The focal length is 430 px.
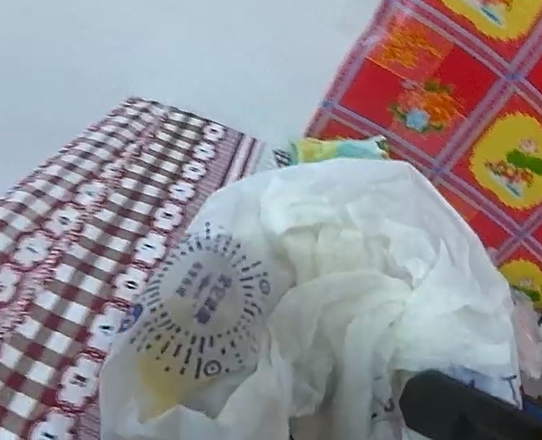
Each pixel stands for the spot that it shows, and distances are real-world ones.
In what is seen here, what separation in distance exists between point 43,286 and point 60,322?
0.03 m

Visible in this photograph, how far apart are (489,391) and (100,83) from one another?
0.50 metres

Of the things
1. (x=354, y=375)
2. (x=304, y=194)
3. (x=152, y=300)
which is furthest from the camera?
(x=304, y=194)

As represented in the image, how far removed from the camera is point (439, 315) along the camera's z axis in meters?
0.12

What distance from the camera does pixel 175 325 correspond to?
9.0cm

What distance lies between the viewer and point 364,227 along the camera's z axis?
14.0 cm

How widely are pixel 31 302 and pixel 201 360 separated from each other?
193 mm

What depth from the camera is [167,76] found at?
0.46 metres

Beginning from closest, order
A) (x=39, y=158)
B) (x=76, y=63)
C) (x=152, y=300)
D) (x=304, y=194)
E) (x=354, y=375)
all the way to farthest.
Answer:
(x=152, y=300) < (x=354, y=375) < (x=304, y=194) < (x=76, y=63) < (x=39, y=158)

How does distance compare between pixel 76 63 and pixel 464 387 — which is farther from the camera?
pixel 76 63

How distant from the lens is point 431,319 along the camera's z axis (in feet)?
0.40

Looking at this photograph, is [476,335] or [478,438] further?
[476,335]

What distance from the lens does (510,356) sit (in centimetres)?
11.7

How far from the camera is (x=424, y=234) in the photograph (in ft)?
0.46

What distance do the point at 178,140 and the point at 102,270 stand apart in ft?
0.64

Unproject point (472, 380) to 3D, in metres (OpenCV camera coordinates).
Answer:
(0.066, 0.045, 0.119)

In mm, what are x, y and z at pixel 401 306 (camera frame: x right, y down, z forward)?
(40, 24, 124)

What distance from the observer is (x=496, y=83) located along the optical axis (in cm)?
39.7

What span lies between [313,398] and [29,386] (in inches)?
6.67

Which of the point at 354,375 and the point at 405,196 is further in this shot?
the point at 405,196

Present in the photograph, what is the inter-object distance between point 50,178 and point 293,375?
0.29 m

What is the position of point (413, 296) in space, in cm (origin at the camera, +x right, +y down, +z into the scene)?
(4.4, 2.1, 12.6)

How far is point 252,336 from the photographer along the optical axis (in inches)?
3.89
